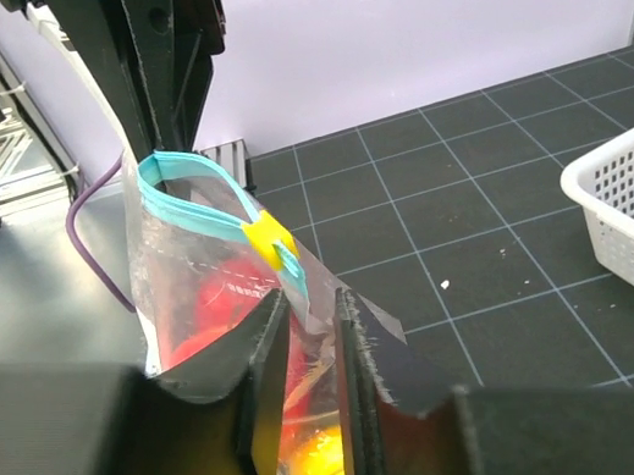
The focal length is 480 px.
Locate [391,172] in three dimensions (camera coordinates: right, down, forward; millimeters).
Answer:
(106, -91, 679)

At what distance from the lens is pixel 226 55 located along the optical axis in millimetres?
760

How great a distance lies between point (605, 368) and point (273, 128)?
2.063 ft

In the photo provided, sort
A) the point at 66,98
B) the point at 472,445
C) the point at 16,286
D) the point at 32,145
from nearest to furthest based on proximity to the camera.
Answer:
the point at 472,445
the point at 16,286
the point at 66,98
the point at 32,145

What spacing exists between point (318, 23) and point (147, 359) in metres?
0.550

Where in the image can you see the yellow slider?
(271,244)

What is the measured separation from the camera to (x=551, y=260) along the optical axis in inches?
19.41

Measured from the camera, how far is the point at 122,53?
19.0 centimetres

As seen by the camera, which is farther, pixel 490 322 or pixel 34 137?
pixel 34 137

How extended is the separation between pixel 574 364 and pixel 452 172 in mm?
312

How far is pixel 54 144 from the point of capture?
796 millimetres

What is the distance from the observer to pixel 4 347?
598 mm

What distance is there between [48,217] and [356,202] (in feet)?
1.778

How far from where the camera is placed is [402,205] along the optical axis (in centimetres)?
61.7

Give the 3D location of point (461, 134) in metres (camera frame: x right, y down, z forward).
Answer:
(0.213, -0.152, 0.707)

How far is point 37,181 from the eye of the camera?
903mm

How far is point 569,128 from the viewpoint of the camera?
653 millimetres

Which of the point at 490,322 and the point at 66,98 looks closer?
the point at 490,322
